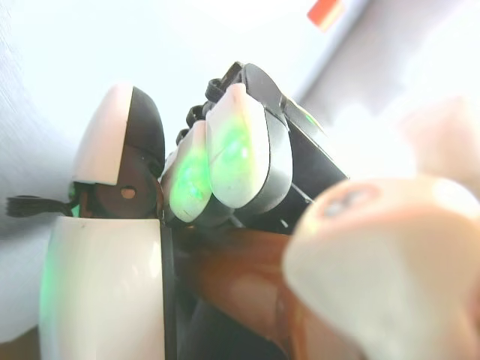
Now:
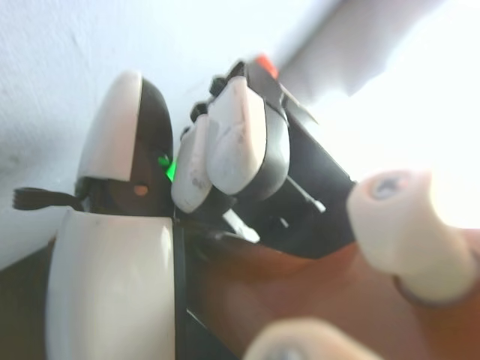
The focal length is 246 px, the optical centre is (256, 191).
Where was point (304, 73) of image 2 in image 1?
[319, 105]
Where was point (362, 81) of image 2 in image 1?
[380, 105]
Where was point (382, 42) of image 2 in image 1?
[395, 63]
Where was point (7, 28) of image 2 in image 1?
[12, 123]
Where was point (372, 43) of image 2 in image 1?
[384, 66]
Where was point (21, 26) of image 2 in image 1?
[25, 120]
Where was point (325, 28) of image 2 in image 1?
[334, 59]
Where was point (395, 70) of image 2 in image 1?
[415, 90]
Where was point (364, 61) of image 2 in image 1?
[379, 85]
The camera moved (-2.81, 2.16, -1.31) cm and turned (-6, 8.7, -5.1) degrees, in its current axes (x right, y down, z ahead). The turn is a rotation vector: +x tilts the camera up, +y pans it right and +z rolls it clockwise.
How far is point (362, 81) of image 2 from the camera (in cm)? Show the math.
Match in image 1: (380, 105)
Lens distortion: small
Without the rotation = (380, 105) rotated by (6, -8.7, 5.1) degrees = (348, 91)
Parallax in x = 348 - 362 = -14 px
Pixels from centre = 348 - 256 = 92 px
Depth = (focal length × move right - pixels from centre × move ahead) / parallax = (246 × (-2.81) - 92 × (-1.31)) / (-14) = (-691.26 - (-120.52)) / (-14) = -570.74 / (-14) = 40.8 cm
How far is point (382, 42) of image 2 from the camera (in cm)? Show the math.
Match in image 1: (395, 63)
Lens distortion: small
Without the rotation = (395, 63) rotated by (6, -8.7, 5.1) degrees = (367, 51)
Parallax in x = 367 - 382 = -15 px
Pixels from centre = 367 - 256 = 111 px
Depth = (focal length × move right - pixels from centre × move ahead) / parallax = (246 × (-2.81) - 111 × (-1.31)) / (-15) = (-691.26 - (-145.41)) / (-15) = -545.85 / (-15) = 36.4 cm
